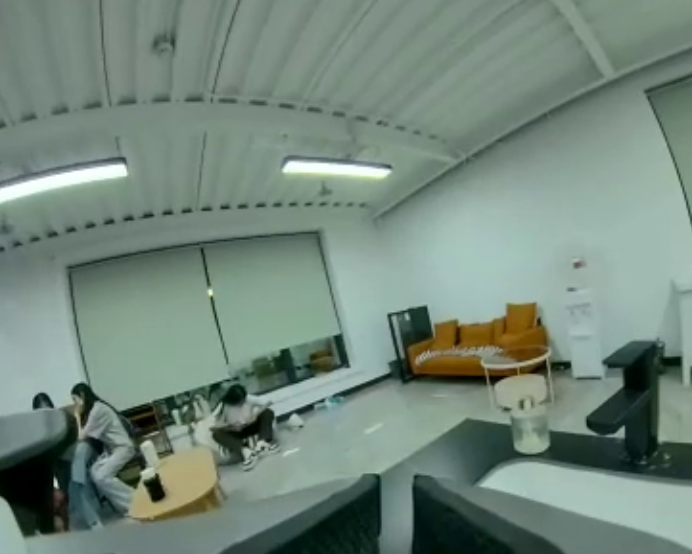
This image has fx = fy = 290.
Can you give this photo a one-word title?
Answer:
Lounge
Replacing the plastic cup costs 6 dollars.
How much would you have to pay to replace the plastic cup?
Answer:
Replacing the plastic cup would cost 6 dollars.
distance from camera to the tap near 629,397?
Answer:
0.25 m or so.
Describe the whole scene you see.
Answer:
You are looking across a bright, white-walled room with a ribbed ceiling and long ceiling lights. A few people sit on the left near a wooden table and a large window with its blinds lowered, while an orange sofa stands against the far wall. A dark counter with a black faucet and a white sink is close to you on the right.
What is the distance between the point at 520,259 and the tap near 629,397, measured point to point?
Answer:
Around 3.25 m.
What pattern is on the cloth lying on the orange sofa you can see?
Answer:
Dark and white stripes
